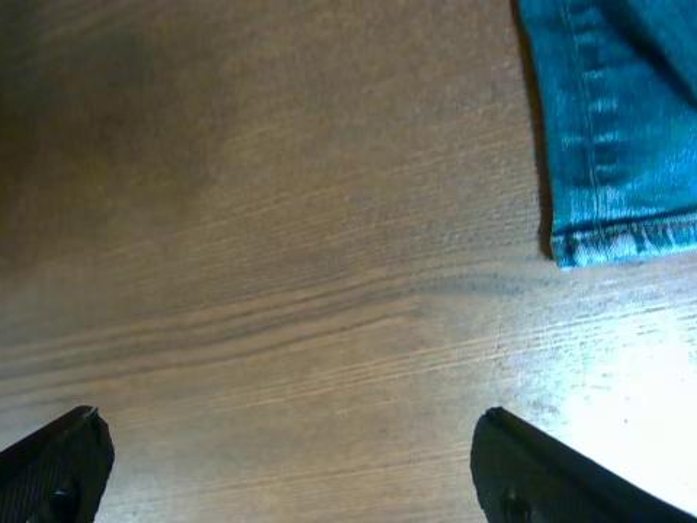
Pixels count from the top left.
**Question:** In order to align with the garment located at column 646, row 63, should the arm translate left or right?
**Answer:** right

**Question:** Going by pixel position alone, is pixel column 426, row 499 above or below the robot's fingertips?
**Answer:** below

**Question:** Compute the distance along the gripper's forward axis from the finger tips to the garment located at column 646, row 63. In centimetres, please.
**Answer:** around 12.6cm

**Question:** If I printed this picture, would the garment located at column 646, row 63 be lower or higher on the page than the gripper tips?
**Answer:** higher

